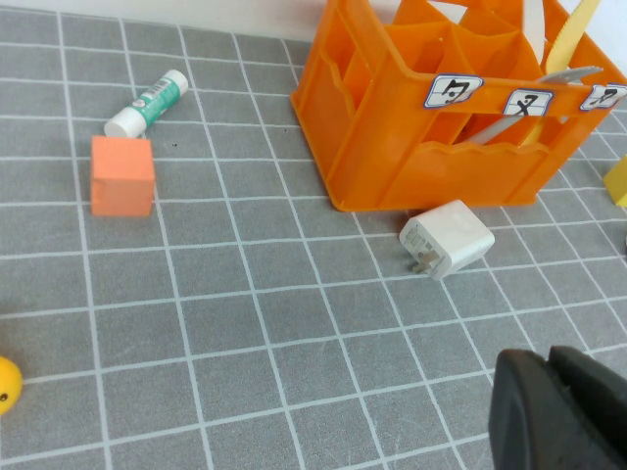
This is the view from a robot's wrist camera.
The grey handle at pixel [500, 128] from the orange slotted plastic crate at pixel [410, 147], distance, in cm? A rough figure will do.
8cm
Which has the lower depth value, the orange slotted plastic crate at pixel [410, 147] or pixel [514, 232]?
the orange slotted plastic crate at pixel [410, 147]
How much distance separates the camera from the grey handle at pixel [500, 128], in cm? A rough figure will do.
42cm
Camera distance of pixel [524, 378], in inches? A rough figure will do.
4in
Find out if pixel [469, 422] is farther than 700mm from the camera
no
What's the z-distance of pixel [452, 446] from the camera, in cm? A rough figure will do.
34cm
